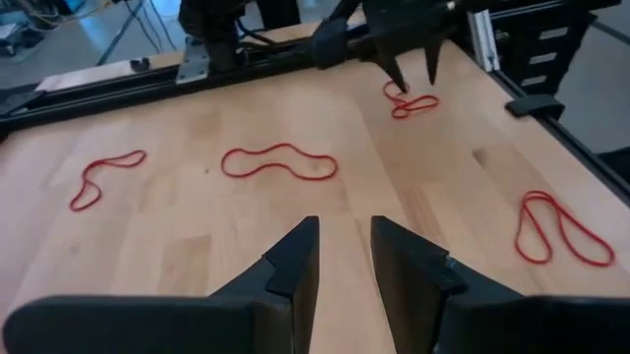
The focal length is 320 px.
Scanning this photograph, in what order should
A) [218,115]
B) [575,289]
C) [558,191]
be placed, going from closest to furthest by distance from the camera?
[575,289]
[558,191]
[218,115]

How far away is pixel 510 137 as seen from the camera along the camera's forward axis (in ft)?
1.136

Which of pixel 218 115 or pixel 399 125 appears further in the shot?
pixel 218 115

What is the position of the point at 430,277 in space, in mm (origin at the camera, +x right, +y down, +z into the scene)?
(23, 20, 65)

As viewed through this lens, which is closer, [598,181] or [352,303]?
[352,303]

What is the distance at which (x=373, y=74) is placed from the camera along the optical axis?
1.538 ft

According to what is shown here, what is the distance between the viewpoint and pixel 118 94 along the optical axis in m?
0.502

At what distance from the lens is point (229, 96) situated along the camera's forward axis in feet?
1.586

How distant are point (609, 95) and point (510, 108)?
1.664 m

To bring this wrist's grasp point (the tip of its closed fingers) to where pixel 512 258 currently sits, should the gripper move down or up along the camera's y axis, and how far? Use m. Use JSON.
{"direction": "down", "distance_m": 0.044}

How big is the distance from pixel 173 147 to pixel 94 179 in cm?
10.3

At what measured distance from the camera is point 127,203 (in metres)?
0.360

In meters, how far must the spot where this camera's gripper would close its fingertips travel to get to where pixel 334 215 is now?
0.200

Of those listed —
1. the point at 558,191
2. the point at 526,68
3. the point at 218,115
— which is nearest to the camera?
the point at 558,191

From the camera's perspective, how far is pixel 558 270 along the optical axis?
0.244m

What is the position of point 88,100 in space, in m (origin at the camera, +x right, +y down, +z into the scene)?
(-0.367, -0.127, 0.505)

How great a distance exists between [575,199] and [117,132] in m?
0.560

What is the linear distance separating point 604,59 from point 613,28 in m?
0.405

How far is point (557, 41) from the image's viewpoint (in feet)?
1.713

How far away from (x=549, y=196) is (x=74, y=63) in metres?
3.616

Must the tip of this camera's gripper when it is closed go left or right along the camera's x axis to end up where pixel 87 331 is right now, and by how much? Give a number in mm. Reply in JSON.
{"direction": "left", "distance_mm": 35}

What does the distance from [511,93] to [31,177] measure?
0.631m

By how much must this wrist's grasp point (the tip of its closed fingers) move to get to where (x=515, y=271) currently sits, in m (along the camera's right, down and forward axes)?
(0.146, 0.053, 0.140)

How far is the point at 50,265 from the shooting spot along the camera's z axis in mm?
316

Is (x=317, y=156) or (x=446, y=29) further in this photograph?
(x=317, y=156)

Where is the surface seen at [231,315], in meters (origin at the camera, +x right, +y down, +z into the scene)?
(-0.009, 0.014, 0.034)

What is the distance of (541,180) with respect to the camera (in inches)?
11.93
